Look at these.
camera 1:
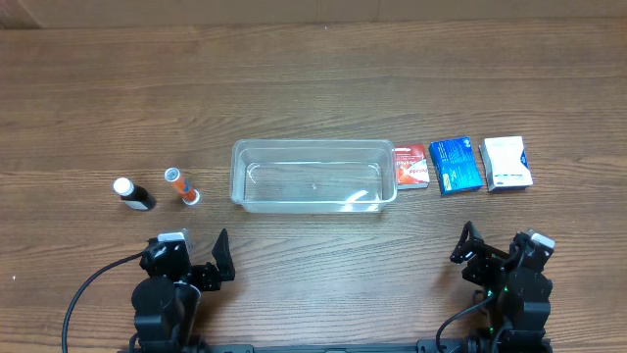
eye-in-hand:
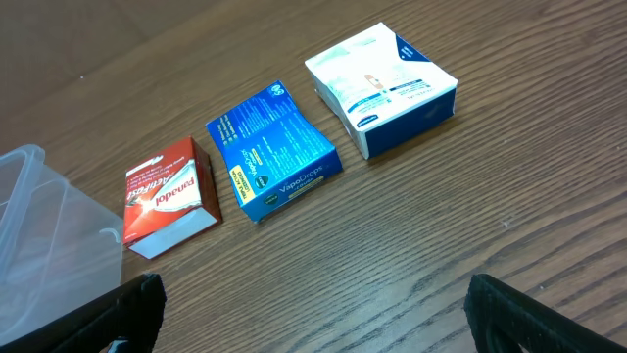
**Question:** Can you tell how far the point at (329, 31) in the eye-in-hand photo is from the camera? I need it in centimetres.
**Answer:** 37.6 cm

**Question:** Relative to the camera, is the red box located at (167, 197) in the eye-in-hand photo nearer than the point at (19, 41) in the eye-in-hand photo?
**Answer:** Yes

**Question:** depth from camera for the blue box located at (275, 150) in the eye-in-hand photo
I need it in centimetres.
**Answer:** 24.5 cm

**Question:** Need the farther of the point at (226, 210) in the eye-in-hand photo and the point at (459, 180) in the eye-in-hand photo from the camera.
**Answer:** The point at (226, 210) in the eye-in-hand photo

